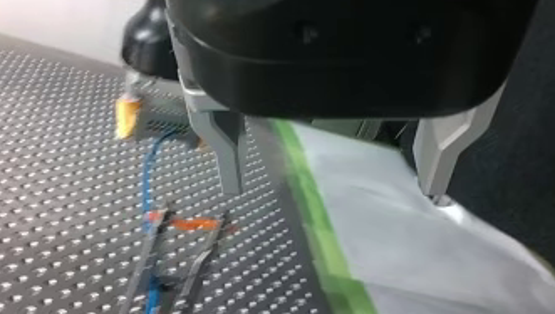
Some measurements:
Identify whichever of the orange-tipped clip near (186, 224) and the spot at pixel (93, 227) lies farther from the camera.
The spot at pixel (93, 227)
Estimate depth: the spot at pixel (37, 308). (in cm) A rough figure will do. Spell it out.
Thirty-six centimetres
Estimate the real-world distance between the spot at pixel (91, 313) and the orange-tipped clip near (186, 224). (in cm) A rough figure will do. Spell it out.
Nineteen centimetres
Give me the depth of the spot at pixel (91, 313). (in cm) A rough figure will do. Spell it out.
Thirty-eight centimetres
